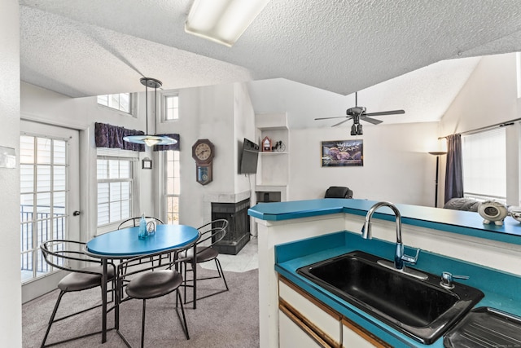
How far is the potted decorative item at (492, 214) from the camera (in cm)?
112.0
